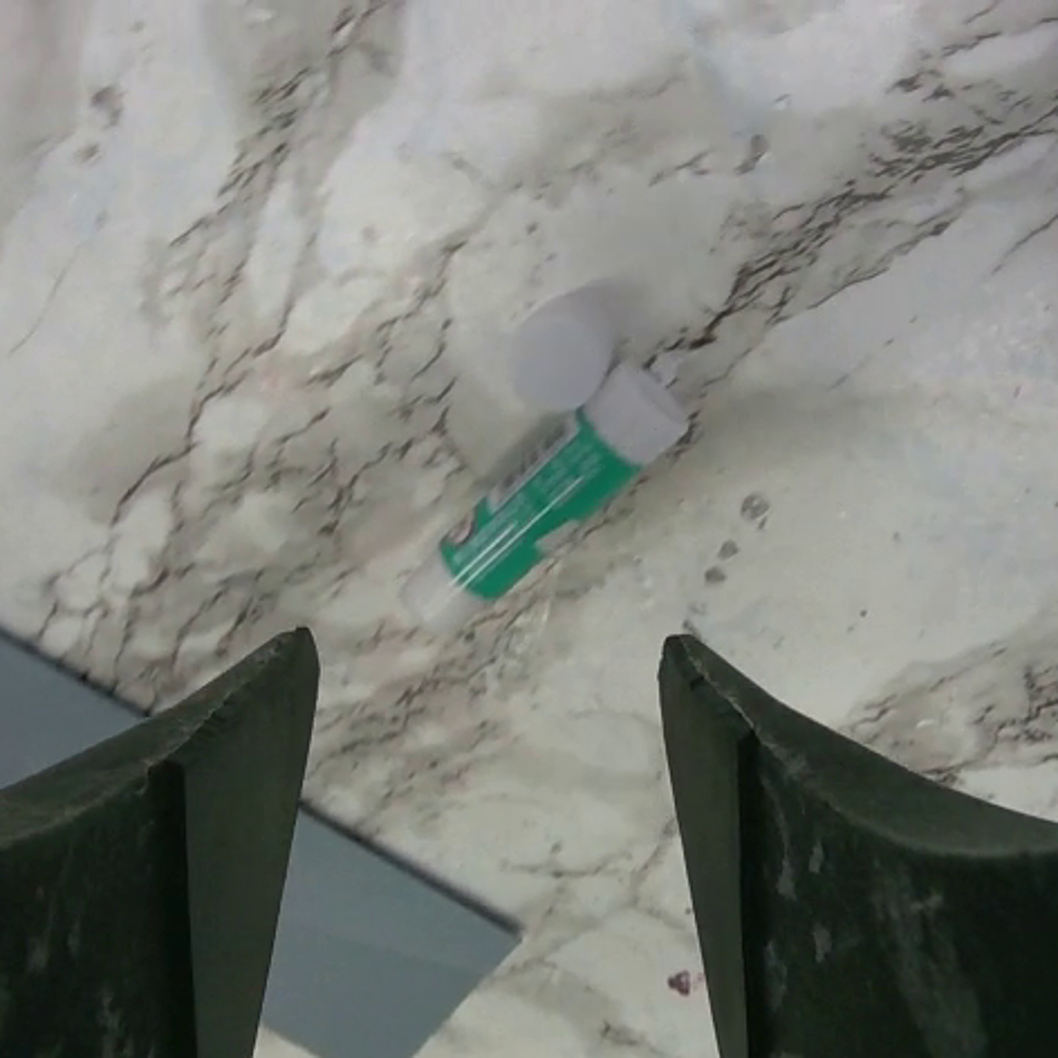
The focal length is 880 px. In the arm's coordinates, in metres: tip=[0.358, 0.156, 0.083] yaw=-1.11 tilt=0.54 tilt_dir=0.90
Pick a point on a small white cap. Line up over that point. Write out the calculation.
Small white cap: pixel (639, 420)
Going straight down, the gripper lands at: (547, 552)
Error right in the picture ≈ 0.020 m
Error up in the picture ≈ 0.030 m
Picture right, in the arm's axes = (cos(yaw), sin(yaw)) = (cos(-1.11), sin(-1.11)) = (0.445, -0.896)
Picture up, in the arm's axes = (-sin(yaw), cos(yaw)) = (0.896, 0.445)
Move = error right * picture right + error up * picture up = 0.020 * (0.445, -0.896) + 0.030 * (0.896, 0.445) = (0.036, -0.005) m
New position = tip + move = (0.358, 0.156) + (0.036, -0.005) = (0.394, 0.151) m
Length of the move = sqrt(0.036^2 + (-0.005)^2) = 0.036 m
Already lined up (within 0.02 m)? 0.036 >= 0.02, so no
